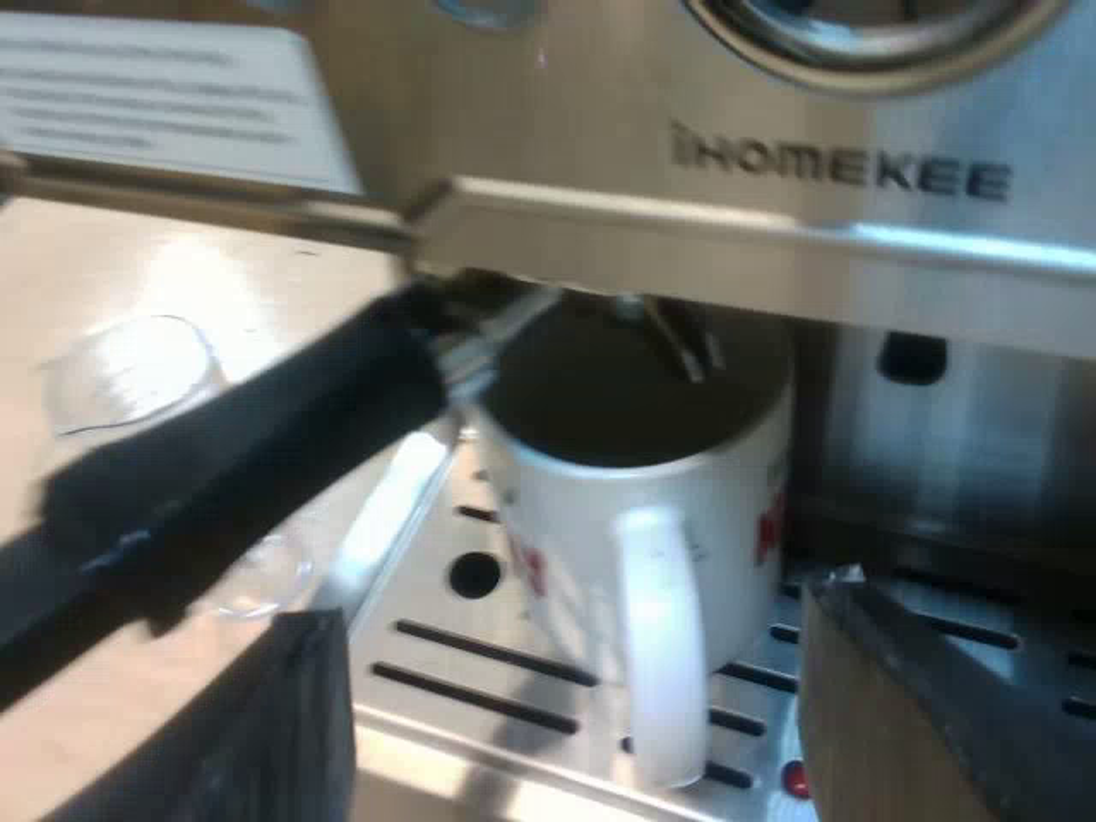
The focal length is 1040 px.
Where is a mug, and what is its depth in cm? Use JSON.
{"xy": [641, 521], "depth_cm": 23.6}
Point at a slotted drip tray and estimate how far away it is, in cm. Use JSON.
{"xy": [476, 718], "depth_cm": 29.7}
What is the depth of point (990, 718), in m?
0.084
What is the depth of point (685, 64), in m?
0.126
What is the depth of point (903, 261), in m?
0.136
